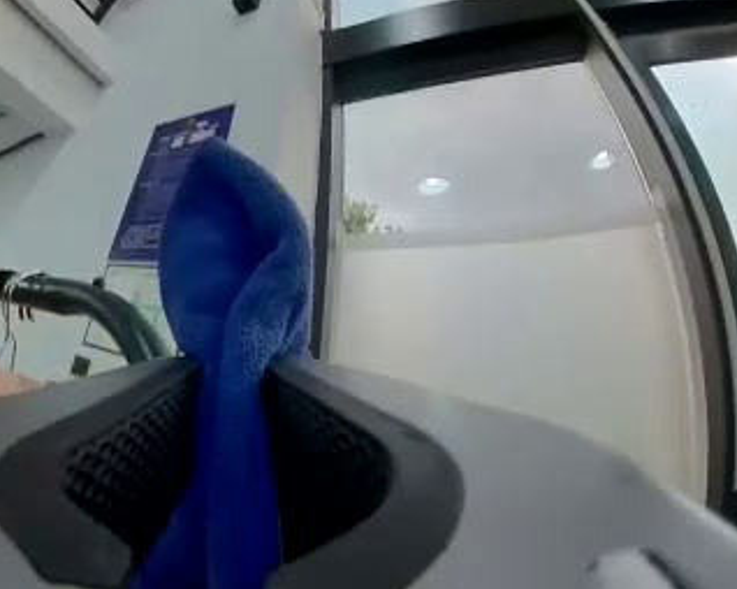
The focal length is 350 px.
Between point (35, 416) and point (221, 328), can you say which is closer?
point (35, 416)

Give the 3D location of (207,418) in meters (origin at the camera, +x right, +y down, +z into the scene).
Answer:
(-0.046, 0.041, 0.103)

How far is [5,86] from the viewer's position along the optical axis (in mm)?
687

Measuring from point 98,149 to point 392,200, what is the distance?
3.319ft

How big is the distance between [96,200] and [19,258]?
429 millimetres

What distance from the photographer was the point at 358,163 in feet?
3.501

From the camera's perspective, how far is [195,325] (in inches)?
3.93

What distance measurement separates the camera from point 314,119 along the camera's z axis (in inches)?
36.78

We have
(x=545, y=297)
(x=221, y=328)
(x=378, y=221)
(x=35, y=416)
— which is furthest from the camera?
(x=378, y=221)

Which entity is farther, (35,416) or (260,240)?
(260,240)

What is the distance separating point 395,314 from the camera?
91.9cm

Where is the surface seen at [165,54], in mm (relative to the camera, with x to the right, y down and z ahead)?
(-728, -898, 958)

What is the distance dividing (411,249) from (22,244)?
131.7 centimetres

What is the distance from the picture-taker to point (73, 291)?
15.1cm

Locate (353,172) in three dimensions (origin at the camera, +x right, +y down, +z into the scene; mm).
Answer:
(-34, -370, 1061)

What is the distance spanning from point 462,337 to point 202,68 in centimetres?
106.8

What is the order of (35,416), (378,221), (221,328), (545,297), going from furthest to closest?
(378,221), (545,297), (221,328), (35,416)

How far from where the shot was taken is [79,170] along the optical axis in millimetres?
874

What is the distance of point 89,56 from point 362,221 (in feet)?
4.388

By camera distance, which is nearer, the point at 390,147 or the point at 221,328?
the point at 221,328

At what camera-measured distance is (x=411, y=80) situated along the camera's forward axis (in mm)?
1080

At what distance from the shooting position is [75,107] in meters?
0.965

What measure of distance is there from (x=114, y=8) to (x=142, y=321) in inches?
94.04
